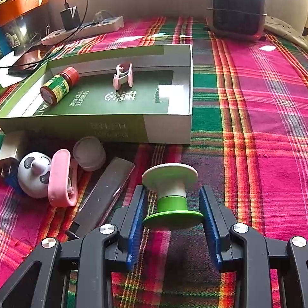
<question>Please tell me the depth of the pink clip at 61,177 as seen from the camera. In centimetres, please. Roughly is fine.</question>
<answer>14</answer>
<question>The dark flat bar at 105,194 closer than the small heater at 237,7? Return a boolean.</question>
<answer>true</answer>
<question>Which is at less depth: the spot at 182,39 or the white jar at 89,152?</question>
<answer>white jar at 89,152</answer>
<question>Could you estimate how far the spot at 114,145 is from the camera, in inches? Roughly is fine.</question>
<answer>7</answer>
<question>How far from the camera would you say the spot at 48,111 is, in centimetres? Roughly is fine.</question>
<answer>23</answer>
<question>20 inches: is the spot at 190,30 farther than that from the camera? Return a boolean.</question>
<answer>false</answer>
